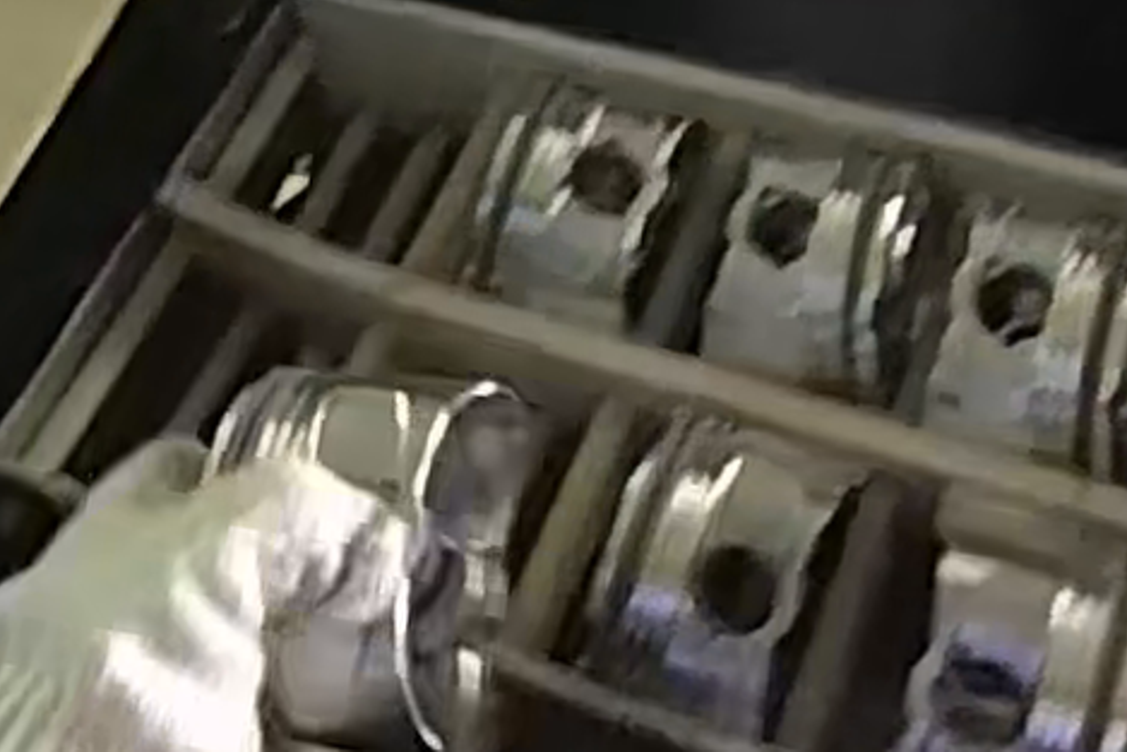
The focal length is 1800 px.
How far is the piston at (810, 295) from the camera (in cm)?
53.1
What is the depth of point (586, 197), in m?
0.538
